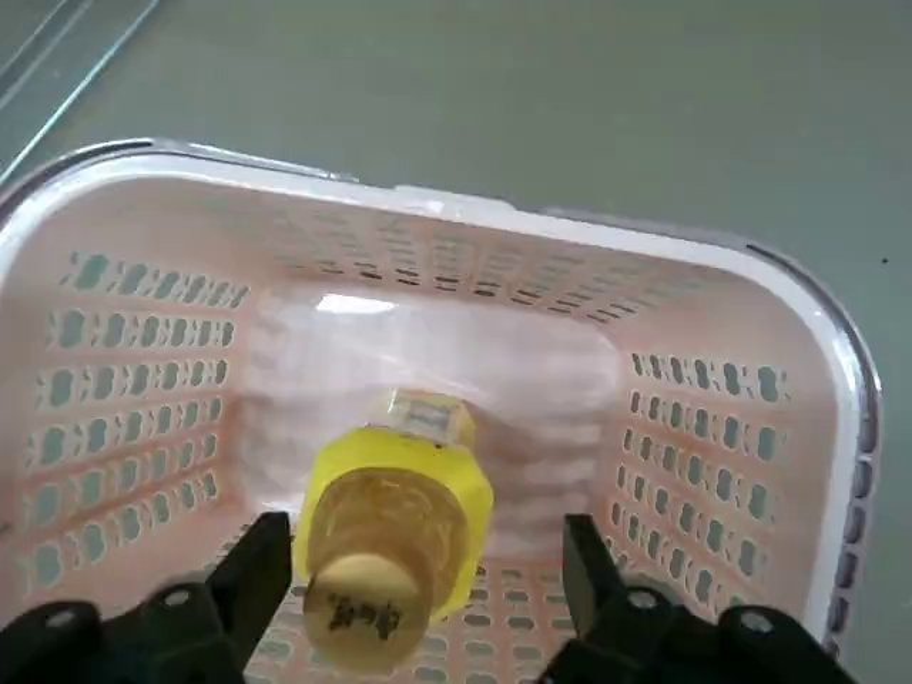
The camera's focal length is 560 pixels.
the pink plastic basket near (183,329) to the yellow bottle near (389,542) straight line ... 0.193 m
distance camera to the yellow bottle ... 0.134 m
